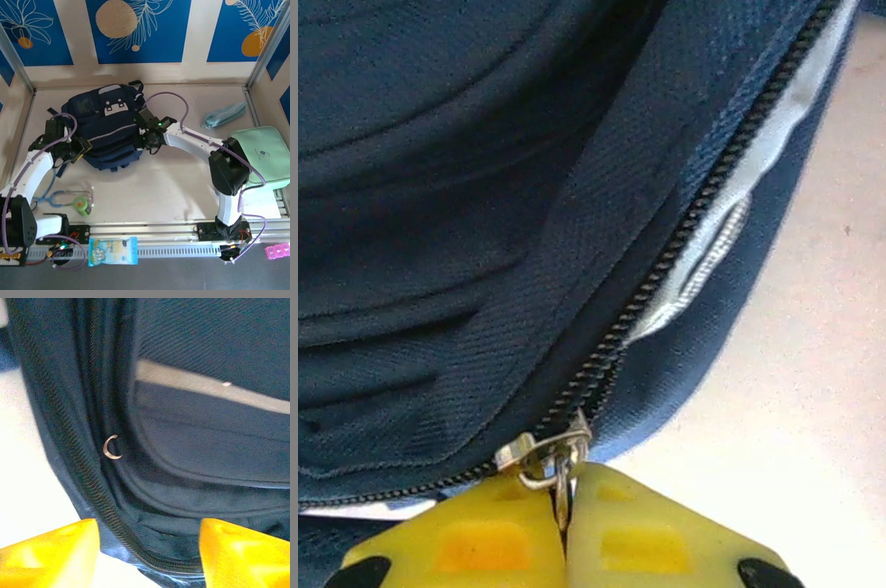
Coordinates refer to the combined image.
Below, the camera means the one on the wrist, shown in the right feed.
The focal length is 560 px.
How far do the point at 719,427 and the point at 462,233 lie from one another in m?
0.099

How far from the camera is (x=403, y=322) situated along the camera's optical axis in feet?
0.451

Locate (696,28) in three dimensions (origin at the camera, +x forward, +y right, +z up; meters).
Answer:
(0.092, 0.017, 0.044)

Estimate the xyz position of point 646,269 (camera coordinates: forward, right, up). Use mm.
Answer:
(94, 9, 4)

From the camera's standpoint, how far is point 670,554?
7.1 centimetres

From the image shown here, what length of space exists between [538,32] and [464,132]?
3.0 centimetres

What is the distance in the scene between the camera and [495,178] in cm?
14.2

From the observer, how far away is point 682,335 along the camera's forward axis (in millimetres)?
141

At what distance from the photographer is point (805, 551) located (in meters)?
0.173

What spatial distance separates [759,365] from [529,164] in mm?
91

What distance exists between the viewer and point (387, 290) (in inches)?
5.56

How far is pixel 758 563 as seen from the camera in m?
0.064

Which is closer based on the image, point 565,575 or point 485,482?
point 565,575

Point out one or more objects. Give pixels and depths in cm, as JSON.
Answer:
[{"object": "bag", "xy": [362, 212], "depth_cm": 15.0}]

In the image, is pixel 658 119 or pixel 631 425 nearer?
pixel 658 119

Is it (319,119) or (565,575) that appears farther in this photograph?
(319,119)

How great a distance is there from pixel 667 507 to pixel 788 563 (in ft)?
0.404

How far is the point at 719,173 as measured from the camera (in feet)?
0.308
